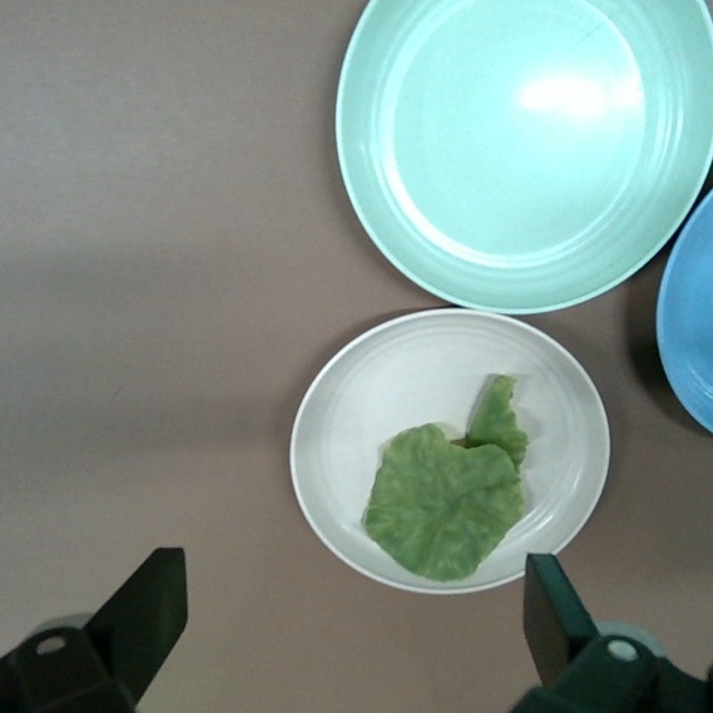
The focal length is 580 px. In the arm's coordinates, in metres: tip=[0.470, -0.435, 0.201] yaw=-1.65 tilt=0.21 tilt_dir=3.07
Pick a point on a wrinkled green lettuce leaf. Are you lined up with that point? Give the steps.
Wrinkled green lettuce leaf: at (444, 501)
Spot straight below the gripper: (374, 368)
Error right in the picture: about 0.044 m
Error up in the picture: about -0.090 m
Picture right, in the arm's axes = (cos(yaw), sin(yaw)) = (cos(-1.65), sin(-1.65)) = (-0.079, -0.997)
Picture up, in the arm's axes = (-sin(yaw), cos(yaw)) = (0.997, -0.079)
Move = error right * picture right + error up * picture up = 0.044 * (-0.079, -0.997) + (-0.090) * (0.997, -0.079) = (-0.093, -0.037) m
Target = tip + move = (0.470, -0.435) + (-0.093, -0.037) = (0.377, -0.472) m
Distance to move = sqrt((-0.093)^2 + (-0.037)^2) = 0.100 m
Lined up (within 0.02 m)? 0.100 >= 0.02, so no
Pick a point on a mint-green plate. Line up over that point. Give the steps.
Mint-green plate: at (528, 141)
Spot straight below the gripper: (374, 368)
Error right in the picture: about 0.088 m
Error up in the picture: about 0.130 m
Picture right, in the arm's axes = (cos(yaw), sin(yaw)) = (cos(-1.65), sin(-1.65)) = (-0.079, -0.997)
Picture up, in the arm's axes = (-sin(yaw), cos(yaw)) = (0.997, -0.079)
Move = error right * picture right + error up * picture up = 0.088 * (-0.079, -0.997) + 0.130 * (0.997, -0.079) = (0.123, -0.098) m
Target = tip + move = (0.470, -0.435) + (0.123, -0.098) = (0.593, -0.533) m
Distance to move = sqrt(0.123^2 + (-0.098)^2) = 0.157 m
Lined up to begin with (within 0.02 m)? 0.157 >= 0.02, so no
